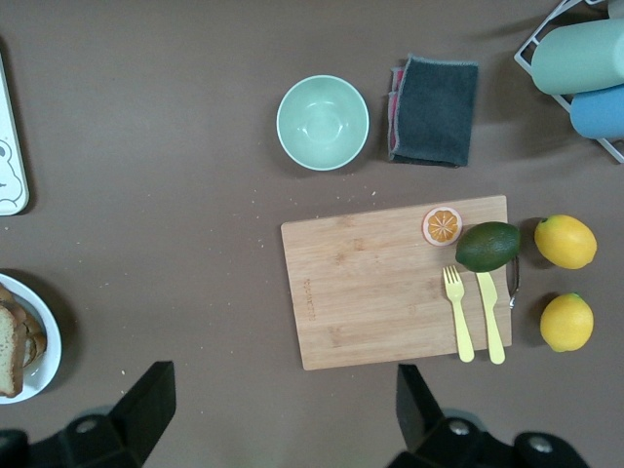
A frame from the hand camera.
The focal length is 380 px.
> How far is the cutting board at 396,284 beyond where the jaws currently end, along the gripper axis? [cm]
39.7 cm
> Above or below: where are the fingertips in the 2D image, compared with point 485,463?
Above
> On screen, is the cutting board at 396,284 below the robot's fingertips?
No
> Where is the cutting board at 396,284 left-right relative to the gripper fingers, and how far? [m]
Right 0.137 m
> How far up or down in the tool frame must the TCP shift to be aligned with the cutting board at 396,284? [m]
Down 0.060 m
